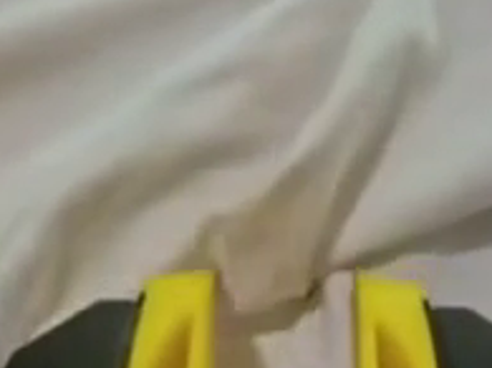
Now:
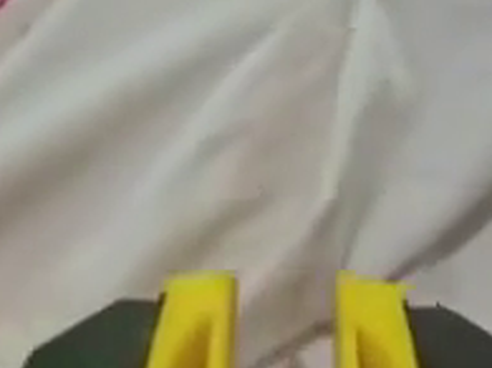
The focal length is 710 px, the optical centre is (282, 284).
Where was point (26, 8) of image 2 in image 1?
out of view
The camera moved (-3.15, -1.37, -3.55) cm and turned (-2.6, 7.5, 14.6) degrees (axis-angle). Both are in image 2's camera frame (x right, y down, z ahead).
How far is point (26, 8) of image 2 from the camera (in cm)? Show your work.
Match in image 1: out of view, so can't triangulate
Estimated depth ≈ 23.6 cm
